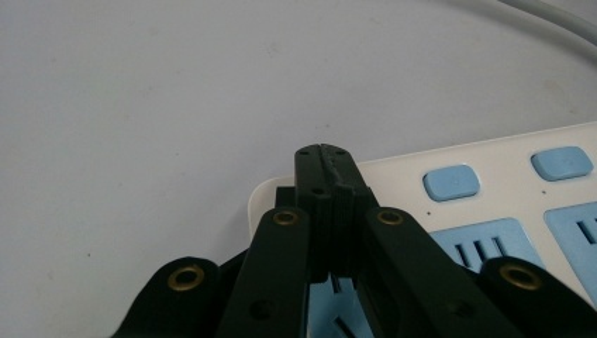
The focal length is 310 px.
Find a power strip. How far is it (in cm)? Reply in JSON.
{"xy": [517, 179], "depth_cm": 11.0}
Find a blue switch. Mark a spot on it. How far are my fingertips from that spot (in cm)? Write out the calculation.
Where the fingertips would meet: pixel (325, 174), depth ≈ 11.2 cm
Blue switch: pixel (561, 164), depth ≈ 11.0 cm
Forward = object depth − fingertip depth = 11.0 − 11.2 = -0.2 cm
Right of the fingertips ≈ 8.5 cm
Down from the fingertips ≈ -0.4 cm
Total distance = √(forward² + right² + down²) = √((-0.2)² + 8.5² + (-0.4)²) = 8.5 cm
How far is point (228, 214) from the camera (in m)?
0.14
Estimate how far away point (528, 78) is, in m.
0.17
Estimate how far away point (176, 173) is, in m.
0.15
